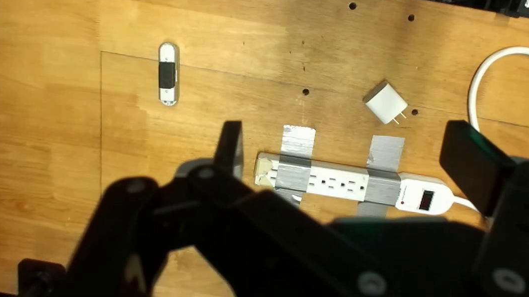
Query: If this photo were turned upside down, which would then appear lower in it: the grey tape or the adapter?
Result: the adapter
Query: Poking the switch so it moves away from the image's vertical centre line: right or left side?
Result: left
Query: If the items were listed from top to bottom as they appear in the image, would the switch come after the adapter?
Result: yes
Query: Pulling the grey tape toward the side edge of the photo it's farthest from: right or left?
Result: left
